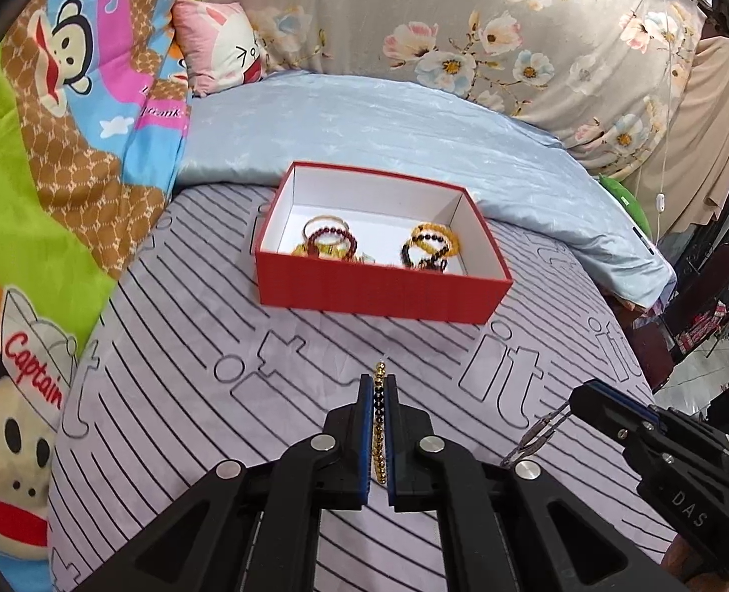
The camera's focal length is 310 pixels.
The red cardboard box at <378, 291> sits 26.2 centimetres from the camera.
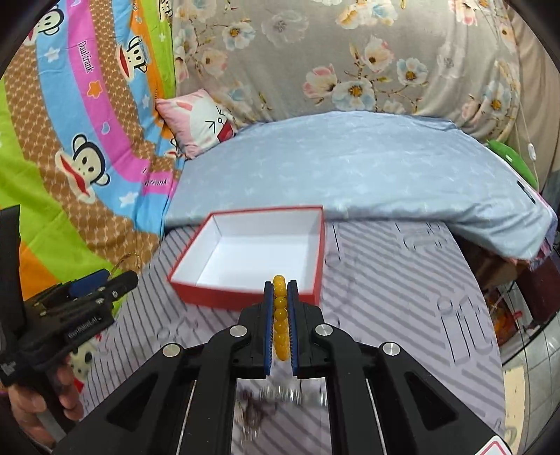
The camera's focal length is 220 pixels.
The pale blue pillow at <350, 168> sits 53.7 centimetres from the camera.
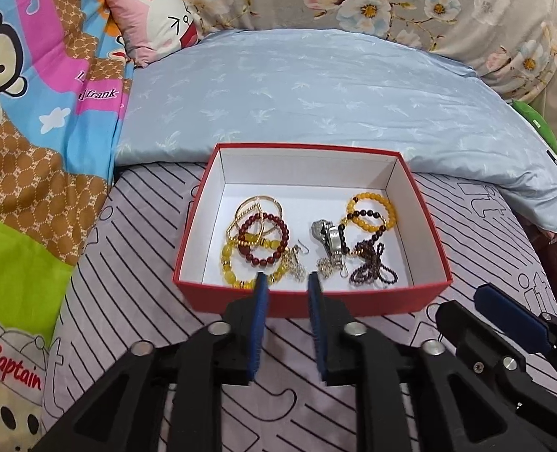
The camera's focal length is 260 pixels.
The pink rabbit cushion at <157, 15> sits 53.4 centimetres from the camera.
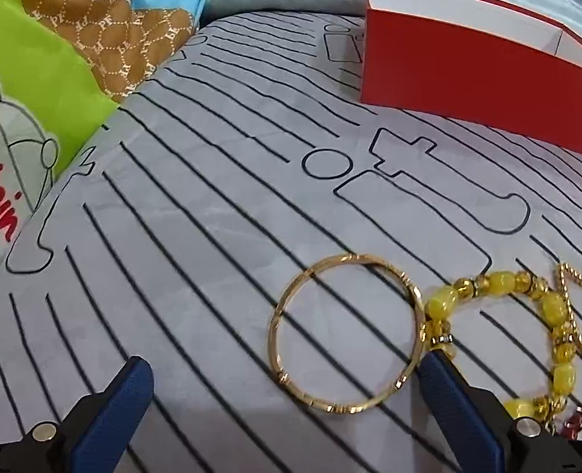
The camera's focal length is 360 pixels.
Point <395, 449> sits 9.5 centimetres from the camera.
